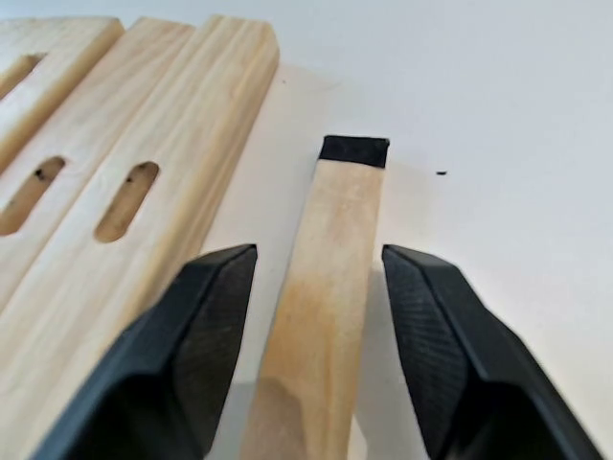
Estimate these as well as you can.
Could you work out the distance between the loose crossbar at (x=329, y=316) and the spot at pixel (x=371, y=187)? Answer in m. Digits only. 0.049
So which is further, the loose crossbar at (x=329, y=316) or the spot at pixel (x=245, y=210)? spot at pixel (x=245, y=210)
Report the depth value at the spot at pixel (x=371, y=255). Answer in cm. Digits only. 9.6
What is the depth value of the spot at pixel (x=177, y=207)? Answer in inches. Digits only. 3.6
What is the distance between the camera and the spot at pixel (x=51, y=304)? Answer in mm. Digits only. 81
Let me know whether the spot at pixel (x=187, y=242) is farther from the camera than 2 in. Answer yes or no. Yes.
